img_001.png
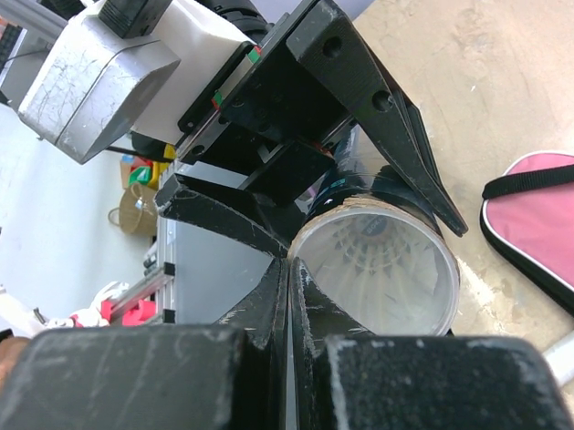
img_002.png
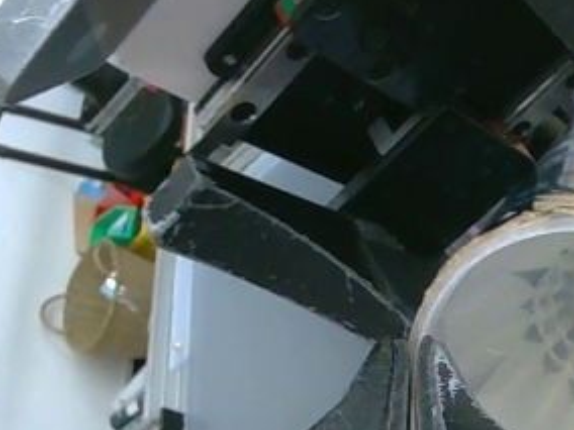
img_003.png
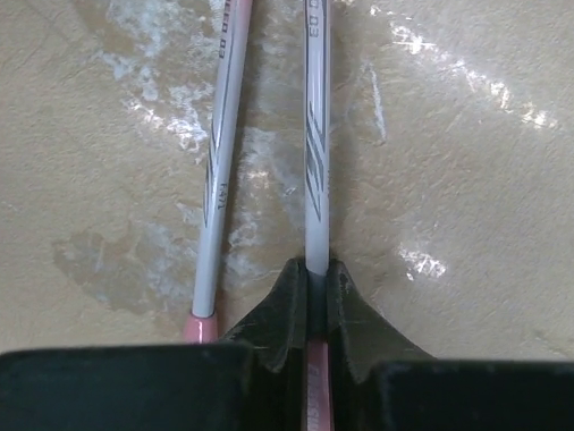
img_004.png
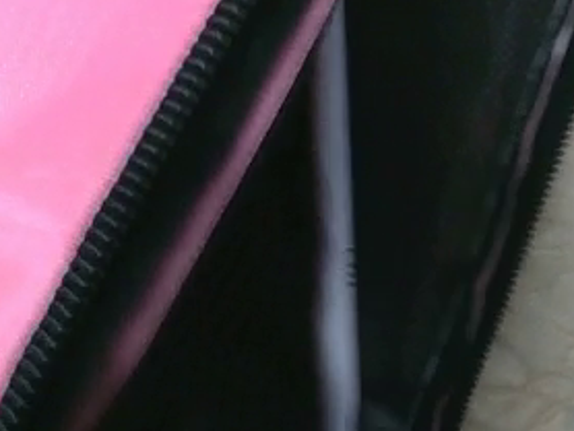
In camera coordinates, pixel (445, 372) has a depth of 16.3 centimetres.
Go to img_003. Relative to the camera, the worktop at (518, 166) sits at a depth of 13.3 centimetres.
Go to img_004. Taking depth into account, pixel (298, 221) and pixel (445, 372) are 4.4 centimetres apart.
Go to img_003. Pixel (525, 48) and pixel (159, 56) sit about 10.6 centimetres from each other.
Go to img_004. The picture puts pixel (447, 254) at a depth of 16.6 centimetres.
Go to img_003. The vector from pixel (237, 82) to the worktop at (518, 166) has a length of 8.8 centimetres.
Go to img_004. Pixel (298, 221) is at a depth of 15.2 centimetres.
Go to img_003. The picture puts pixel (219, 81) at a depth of 12.4 centimetres.
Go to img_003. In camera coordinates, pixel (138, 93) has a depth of 13.8 centimetres.
